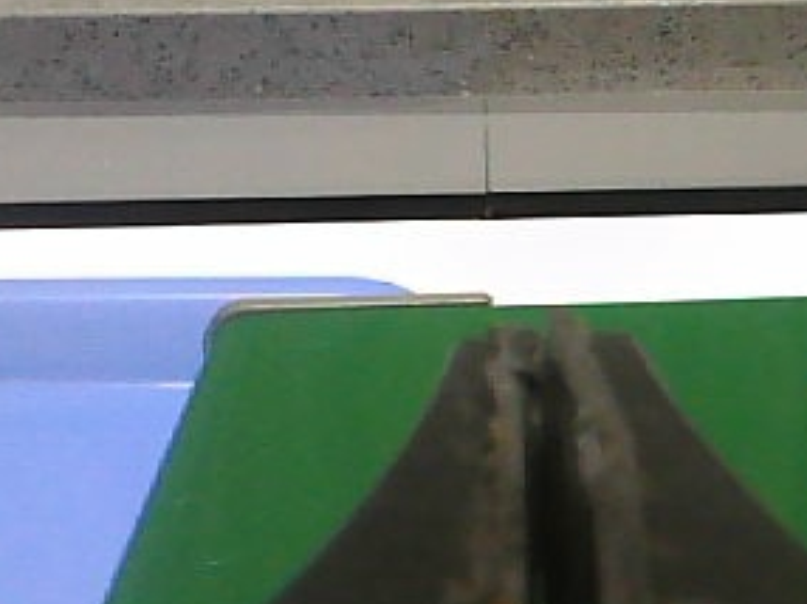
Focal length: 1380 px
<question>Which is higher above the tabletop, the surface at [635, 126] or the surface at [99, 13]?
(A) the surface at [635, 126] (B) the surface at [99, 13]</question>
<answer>B</answer>
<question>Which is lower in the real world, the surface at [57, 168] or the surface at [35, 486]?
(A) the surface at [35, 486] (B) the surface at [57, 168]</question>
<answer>A</answer>
